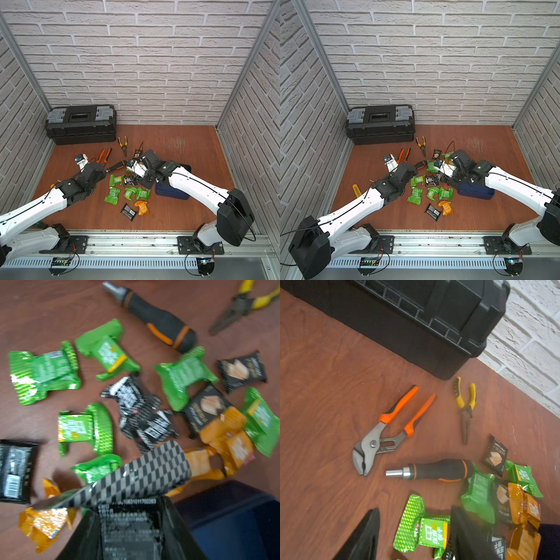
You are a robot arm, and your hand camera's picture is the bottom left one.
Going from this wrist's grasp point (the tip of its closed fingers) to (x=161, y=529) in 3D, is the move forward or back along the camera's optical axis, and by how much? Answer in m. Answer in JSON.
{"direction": "back", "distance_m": 0.023}

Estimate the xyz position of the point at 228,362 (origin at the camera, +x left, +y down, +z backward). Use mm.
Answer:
(-135, -82, -245)

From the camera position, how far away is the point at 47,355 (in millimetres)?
199

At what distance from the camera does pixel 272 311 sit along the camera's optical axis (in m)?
0.273

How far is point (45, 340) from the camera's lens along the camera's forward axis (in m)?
0.214

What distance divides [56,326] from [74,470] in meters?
0.189

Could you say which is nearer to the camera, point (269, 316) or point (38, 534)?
point (38, 534)

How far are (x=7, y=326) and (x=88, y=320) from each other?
0.364ft

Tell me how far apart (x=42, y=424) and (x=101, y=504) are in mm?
183

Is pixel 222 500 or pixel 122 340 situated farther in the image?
pixel 122 340

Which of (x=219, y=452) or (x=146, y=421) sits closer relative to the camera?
(x=146, y=421)

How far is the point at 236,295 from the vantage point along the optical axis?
26.3 cm

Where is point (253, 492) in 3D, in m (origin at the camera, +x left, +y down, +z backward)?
(-0.141, 0.084, -0.202)

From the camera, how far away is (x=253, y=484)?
0.254 meters

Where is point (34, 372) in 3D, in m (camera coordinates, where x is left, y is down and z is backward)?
(0.136, -0.057, -0.196)

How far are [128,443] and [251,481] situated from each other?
0.202 meters

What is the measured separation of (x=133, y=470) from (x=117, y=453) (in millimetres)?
151

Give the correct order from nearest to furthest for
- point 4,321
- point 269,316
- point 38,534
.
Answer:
point 38,534
point 4,321
point 269,316

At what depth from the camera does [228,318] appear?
9.98 inches

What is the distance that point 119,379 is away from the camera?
0.227 meters

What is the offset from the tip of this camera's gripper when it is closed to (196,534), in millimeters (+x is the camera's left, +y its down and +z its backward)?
(-84, 105, -136)

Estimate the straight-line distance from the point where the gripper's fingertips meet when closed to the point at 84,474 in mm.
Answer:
126

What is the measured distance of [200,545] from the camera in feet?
0.761

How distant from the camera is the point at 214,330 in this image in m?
0.254

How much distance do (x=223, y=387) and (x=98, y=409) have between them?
0.648 ft

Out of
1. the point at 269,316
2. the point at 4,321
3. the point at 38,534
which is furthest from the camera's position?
the point at 269,316

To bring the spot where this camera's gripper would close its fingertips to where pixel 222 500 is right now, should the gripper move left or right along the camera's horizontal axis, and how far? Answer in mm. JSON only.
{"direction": "right", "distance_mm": 106}
